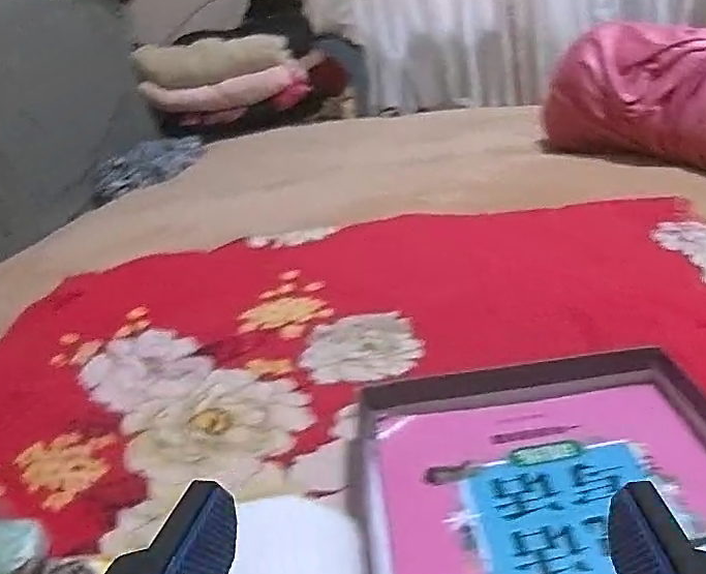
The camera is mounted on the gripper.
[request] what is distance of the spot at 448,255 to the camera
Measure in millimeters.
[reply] 717 millimeters.
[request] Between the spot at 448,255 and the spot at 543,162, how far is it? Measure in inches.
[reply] 20.3 inches.
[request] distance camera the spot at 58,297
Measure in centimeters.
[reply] 77.3 centimeters.
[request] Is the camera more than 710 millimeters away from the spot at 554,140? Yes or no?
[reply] Yes.
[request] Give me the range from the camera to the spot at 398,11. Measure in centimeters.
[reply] 271.3 centimeters.
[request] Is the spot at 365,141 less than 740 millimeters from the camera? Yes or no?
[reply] No.
